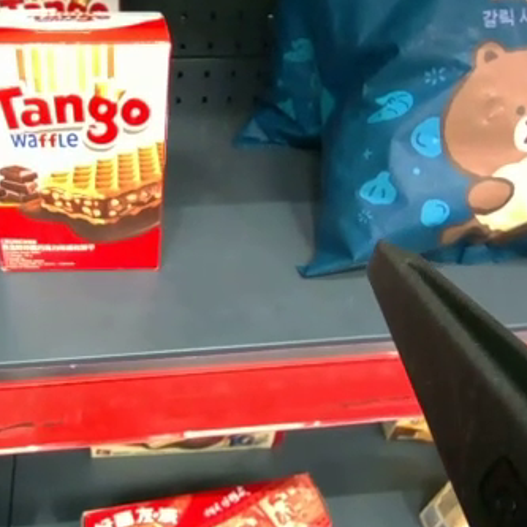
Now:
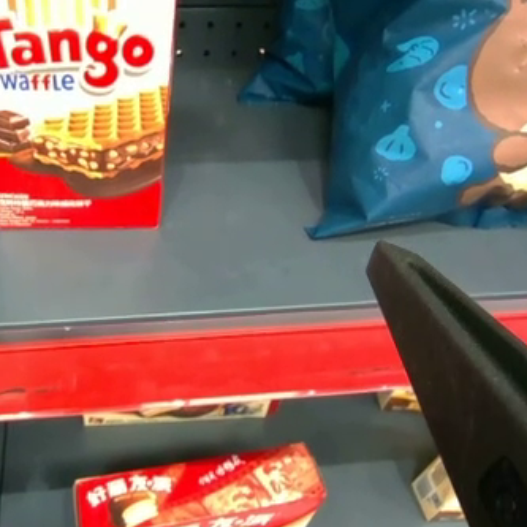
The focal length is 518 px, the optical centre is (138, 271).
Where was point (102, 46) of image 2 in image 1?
[102, 109]
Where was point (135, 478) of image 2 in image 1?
[141, 510]
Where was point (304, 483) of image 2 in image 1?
[309, 514]
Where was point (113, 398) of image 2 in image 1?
[118, 430]
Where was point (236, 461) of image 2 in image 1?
[241, 492]
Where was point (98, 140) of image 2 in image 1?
[101, 190]
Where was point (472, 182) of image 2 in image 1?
[450, 224]
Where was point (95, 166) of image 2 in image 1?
[98, 214]
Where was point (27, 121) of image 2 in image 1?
[35, 174]
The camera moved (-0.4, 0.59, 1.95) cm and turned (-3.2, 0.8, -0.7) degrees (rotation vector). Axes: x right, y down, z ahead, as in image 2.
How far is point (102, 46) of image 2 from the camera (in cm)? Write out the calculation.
In image 1: (102, 109)
Lens distortion: small
Corrected for the turn = (102, 109) rotated by (3.2, -0.8, 0.7) degrees = (96, 76)
Disparity in y = 76 - 46 = 30 px
Pixels from centre = 76 - 271 = -195 px
Depth = (focal length × move down - pixels from centre × move ahead) / disparity = (518 × 0.59 - (-195) × 1.95) / 30 = (305.62 - (-380.25)) / 30 = 685.87 / 30 = 22.9 cm
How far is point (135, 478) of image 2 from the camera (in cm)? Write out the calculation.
In image 1: (141, 510)
Lens distortion: small
Corrected for the turn = (141, 510) rotated by (3.2, -0.8, 0.7) degrees = (131, 476)
Disparity in x = 131 - 135 = -4 px, too small to triangulate
Depth by eye ≈ 51.7 cm
